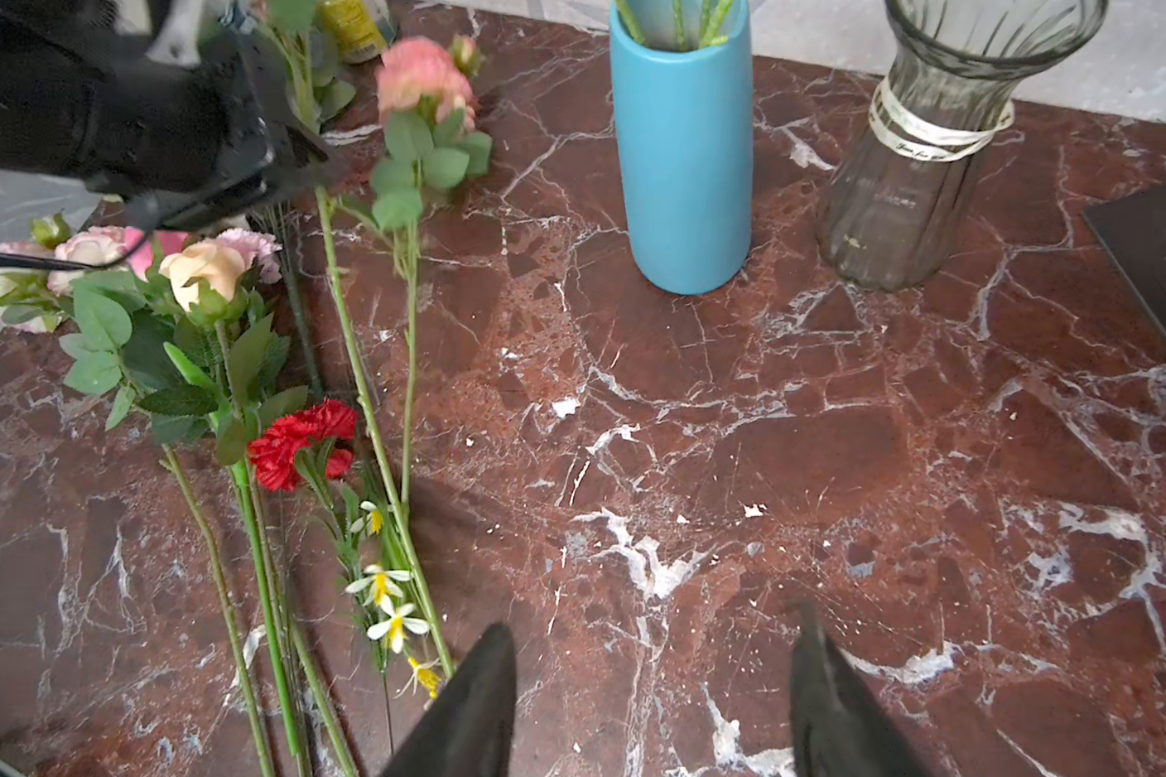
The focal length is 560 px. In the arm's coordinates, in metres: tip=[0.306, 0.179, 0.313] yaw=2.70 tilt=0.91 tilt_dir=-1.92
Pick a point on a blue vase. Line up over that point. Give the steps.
Blue vase: at (681, 95)
Going straight down, the gripper lands at: (705, 624)
Gap right in the image: about 0.002 m
Gap up in the image: about 0.227 m
Image right, in the arm's axes = (cos(yaw), sin(yaw)) = (cos(2.70), sin(2.70)) = (-0.904, 0.427)
Image up, in the arm's axes = (-sin(yaw), cos(yaw)) = (-0.427, -0.904)
Move = gap right * image right + gap up * image up = 0.002 * (-0.904, 0.427) + 0.227 * (-0.427, -0.904) = (-0.099, -0.204) m
Target = tip + move = (0.306, 0.179) + (-0.099, -0.204) = (0.207, -0.025) m
Distance to move = sqrt((-0.099)^2 + (-0.204)^2) = 0.227 m
Already lined up (within 0.02 m)? 0.227 >= 0.02, so no
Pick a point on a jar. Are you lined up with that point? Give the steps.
Jar: at (896, 182)
Going straight down, the gripper lands at: (705, 624)
Gap right in the image: about 0.131 m
Gap up in the image: about 0.233 m
Image right, in the arm's axes = (cos(yaw), sin(yaw)) = (cos(2.70), sin(2.70)) = (-0.904, 0.427)
Image up, in the arm's axes = (-sin(yaw), cos(yaw)) = (-0.427, -0.904)
Move = gap right * image right + gap up * image up = 0.131 * (-0.904, 0.427) + 0.233 * (-0.427, -0.904) = (-0.218, -0.155) m
Target = tip + move = (0.306, 0.179) + (-0.218, -0.155) = (0.088, 0.024) m
Distance to move = sqrt((-0.218)^2 + (-0.155)^2) = 0.267 m
Lined up (within 0.02 m)? 0.267 >= 0.02, so no
